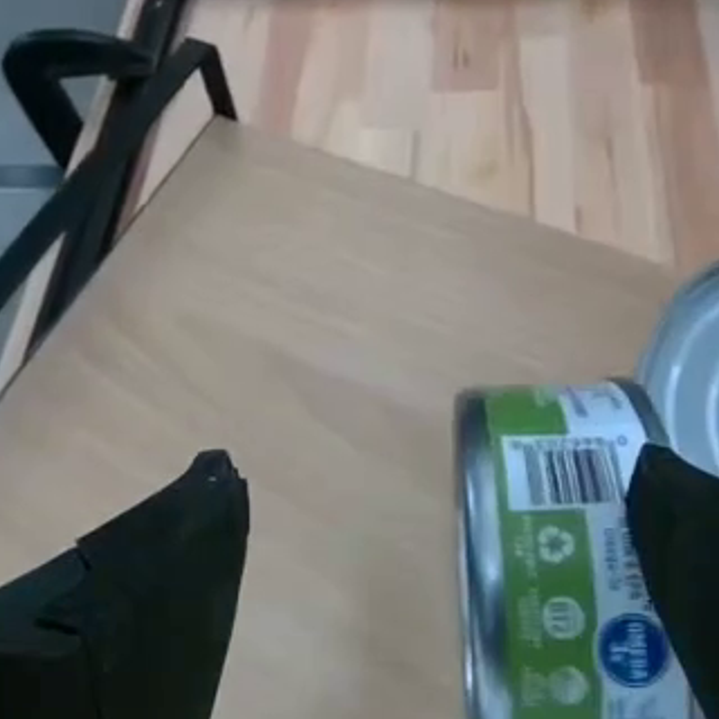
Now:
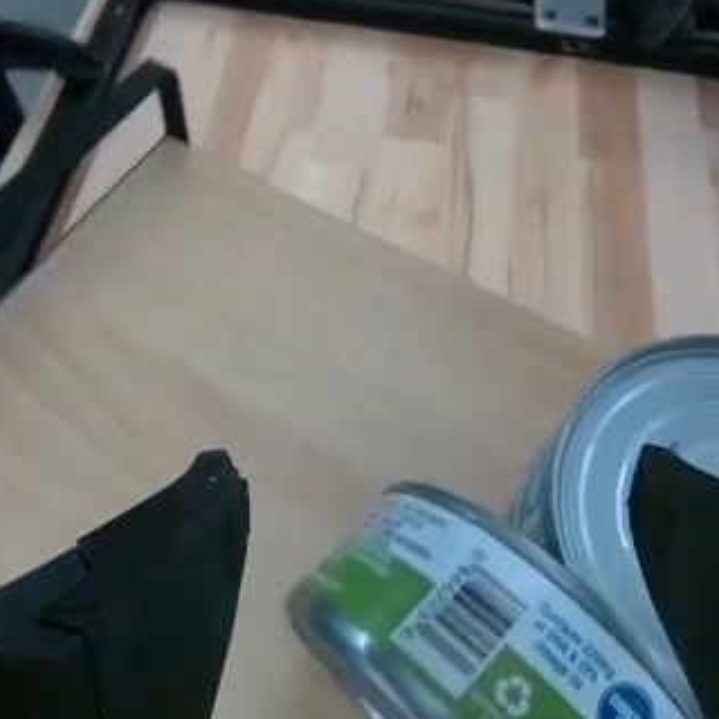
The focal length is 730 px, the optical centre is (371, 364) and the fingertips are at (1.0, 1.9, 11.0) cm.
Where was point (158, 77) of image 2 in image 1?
[199, 54]
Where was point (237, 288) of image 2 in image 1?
[301, 255]
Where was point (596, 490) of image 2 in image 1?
[685, 407]
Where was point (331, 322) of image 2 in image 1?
[398, 277]
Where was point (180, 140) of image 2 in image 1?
[229, 118]
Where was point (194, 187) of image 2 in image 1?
[247, 163]
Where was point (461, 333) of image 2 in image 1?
[532, 272]
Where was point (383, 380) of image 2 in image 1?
[455, 329]
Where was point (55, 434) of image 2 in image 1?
[142, 415]
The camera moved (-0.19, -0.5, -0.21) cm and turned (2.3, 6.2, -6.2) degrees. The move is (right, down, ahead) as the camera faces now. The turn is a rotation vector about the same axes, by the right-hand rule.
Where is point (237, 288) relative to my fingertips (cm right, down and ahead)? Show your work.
In image 1: (301, 255)
Lens distortion: small
Without the rotation = (301, 255) rotated by (-2.3, -6.2, 6.2) degrees = (232, 272)
Shift in y = 272 - 288 = -16 px
Pixels from centre = 272 - 364 = -92 px
Depth = (focal length * move down - pixels from centre * move ahead) / shift = (730 * (-0.5) - (-92) * (-0.21)) / (-16) = (-365 - 19.32) / (-16) = -384.32 / (-16) = 24.0 cm
Right of the camera = (x - centre x) * depth / focal length = (237 - 371) * 24.0 / 730 = -4.4 cm
Down from the camera = (y - centre y) * depth / focal length = (288 - 364) * 24.0 / 730 = -2.5 cm
Offset = (right, down, depth) - fingertips = (-4.4, -2.5, 24.0) - (1.0, 1.9, 11.0) = (-5.4, -4.4, 13.0) cm
Between the fingers? no
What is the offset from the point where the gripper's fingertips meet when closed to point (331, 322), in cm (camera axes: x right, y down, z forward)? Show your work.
In image 1: (398, 277)
Lens distortion: small
Without the rotation = (398, 277) rotated by (-2.3, -6.2, 6.2) degrees = (327, 306)
Shift in y = 306 - 322 = -16 px
Pixels from centre = 306 - 364 = -58 px
Depth = (focal length * move down - pixels from centre * move ahead) / shift = (730 * (-0.5) - (-58) * (-0.21)) / (-16) = (-365 - 12.18) / (-16) = -377.18 / (-16) = 23.6 cm
Right of the camera = (x - centre x) * depth / focal length = (331 - 371) * 23.6 / 730 = -1.3 cm
Down from the camera = (y - centre y) * depth / focal length = (322 - 364) * 23.6 / 730 = -1.4 cm
Offset = (right, down, depth) - fingertips = (-1.3, -1.4, 23.6) - (1.0, 1.9, 11.0) = (-2.3, -3.3, 12.6) cm
Between the fingers? no
